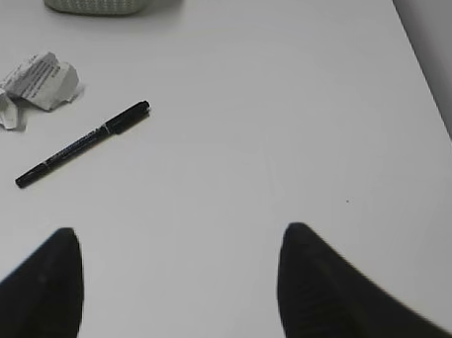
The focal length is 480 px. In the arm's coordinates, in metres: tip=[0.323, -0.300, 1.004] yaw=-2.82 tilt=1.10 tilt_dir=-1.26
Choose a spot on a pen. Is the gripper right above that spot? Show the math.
Pen: at (83, 144)
Spot straight below the gripper: below the picture
Error right in the picture ≈ -0.077 m
Error up in the picture ≈ 0.221 m
Picture right, in the arm's axes = (cos(yaw), sin(yaw)) = (cos(-2.82), sin(-2.82)) = (-0.949, -0.316)
Picture up, in the arm's axes = (-sin(yaw), cos(yaw)) = (0.316, -0.949)
Move = error right * picture right + error up * picture up = -0.077 * (-0.949, -0.316) + 0.221 * (0.316, -0.949) = (0.143, -0.185) m
Goal = tip + move = (0.323, -0.300) + (0.143, -0.185) = (0.466, -0.485) m
Distance to move = sqrt(0.143^2 + (-0.185)^2) = 0.234 m
Lined up (within 0.02 m)? 0.234 >= 0.02, so no
